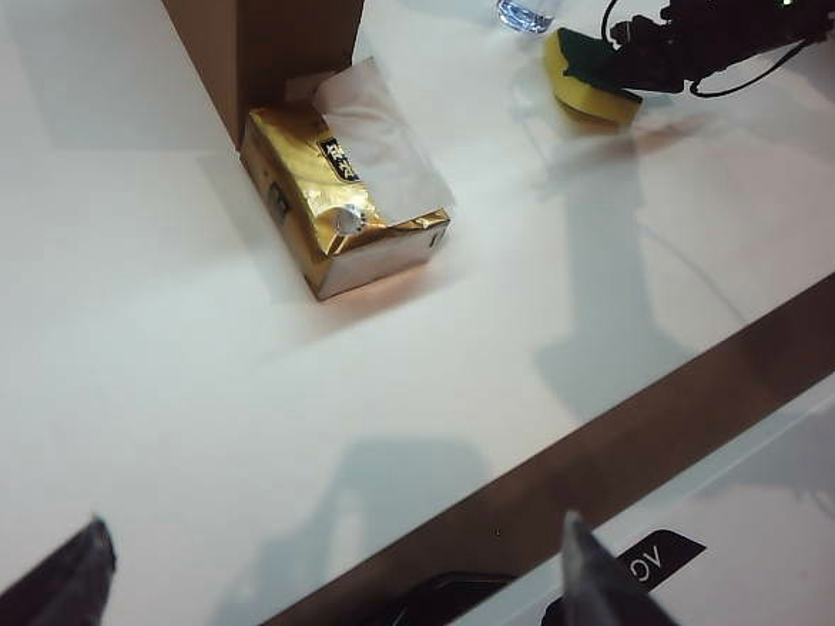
Question: Suppose the brown cardboard box at (264,12) gets bumped leftward in the photo. Does that move it toward the centre?
Answer: No.

Question: Facing the same way as the lens, would the brown cardboard box at (264,12) be off to your right or left?
Answer: Left.

